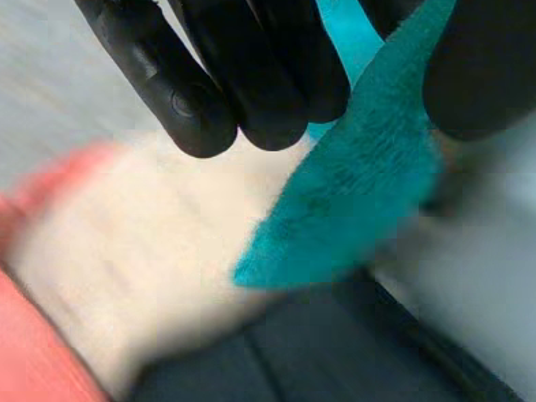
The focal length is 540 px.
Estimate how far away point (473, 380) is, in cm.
17.2
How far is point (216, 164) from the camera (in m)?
0.272
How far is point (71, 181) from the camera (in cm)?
36.8
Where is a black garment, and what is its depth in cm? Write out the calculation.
Pixel: (304, 397)
Edges: (143, 374), (493, 374)
Span in the image = 493 - 143 = 350 px
Actual span ≈ 13.5 cm
Distance from the camera = focal length × actual span / span in the image = 540 × 13.5 / 350 = 20.8 cm
